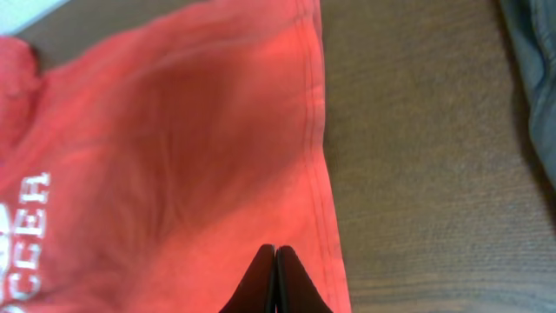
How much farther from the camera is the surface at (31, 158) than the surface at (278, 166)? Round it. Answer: roughly 13 cm
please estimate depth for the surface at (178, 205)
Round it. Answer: roughly 27 cm
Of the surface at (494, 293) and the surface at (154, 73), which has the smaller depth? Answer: the surface at (494, 293)
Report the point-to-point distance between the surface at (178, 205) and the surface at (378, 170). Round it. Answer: roughly 18 cm
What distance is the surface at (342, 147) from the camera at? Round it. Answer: roughly 22 cm
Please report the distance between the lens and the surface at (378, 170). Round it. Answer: roughly 21 cm
